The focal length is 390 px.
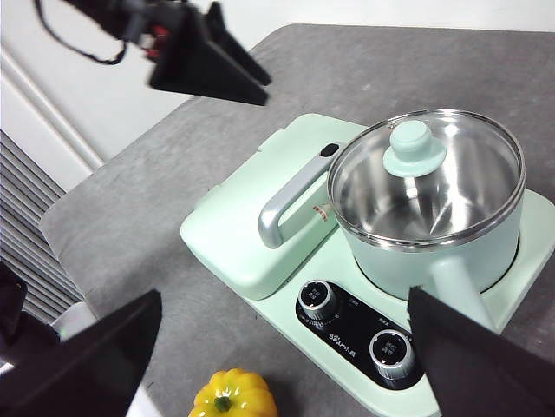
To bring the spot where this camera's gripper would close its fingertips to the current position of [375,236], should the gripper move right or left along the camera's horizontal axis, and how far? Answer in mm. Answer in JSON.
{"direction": "right", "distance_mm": 70}

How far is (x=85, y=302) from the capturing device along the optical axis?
1.946ft

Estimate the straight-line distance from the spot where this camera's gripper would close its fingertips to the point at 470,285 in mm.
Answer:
209

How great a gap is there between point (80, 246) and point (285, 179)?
435mm

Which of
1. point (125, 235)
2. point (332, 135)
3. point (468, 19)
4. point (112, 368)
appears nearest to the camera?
point (112, 368)

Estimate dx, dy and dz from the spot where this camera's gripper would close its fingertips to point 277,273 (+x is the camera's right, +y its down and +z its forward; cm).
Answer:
(-0.9, 3.8, 27.9)

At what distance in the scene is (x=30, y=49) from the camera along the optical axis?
1.249 metres

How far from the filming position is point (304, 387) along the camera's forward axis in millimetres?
390

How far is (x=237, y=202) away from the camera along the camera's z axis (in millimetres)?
479

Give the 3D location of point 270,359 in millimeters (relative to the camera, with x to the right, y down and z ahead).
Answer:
(-15, 164, 423)

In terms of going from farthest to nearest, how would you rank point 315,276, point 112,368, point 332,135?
point 332,135 → point 315,276 → point 112,368

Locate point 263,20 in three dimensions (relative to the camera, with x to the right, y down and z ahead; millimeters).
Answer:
(-61, -537, 1129)

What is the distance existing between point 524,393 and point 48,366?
3.58 inches

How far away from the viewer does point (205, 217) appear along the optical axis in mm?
483

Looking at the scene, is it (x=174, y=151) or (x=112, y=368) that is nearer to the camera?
(x=112, y=368)

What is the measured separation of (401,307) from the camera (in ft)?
1.152

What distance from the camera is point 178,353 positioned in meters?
0.471

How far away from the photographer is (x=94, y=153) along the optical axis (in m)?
1.504

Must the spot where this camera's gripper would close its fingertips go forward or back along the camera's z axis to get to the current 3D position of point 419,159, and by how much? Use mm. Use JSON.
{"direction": "forward", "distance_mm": 186}

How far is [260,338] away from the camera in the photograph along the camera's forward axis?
0.444m

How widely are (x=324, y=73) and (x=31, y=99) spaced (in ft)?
3.467

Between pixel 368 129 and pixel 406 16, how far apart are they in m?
0.544

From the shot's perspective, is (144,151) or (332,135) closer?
(332,135)

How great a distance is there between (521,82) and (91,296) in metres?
0.711

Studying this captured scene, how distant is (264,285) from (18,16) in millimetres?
1307

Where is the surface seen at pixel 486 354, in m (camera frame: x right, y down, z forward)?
(0.042, 0.031, 0.082)

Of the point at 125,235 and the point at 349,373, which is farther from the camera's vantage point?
the point at 125,235
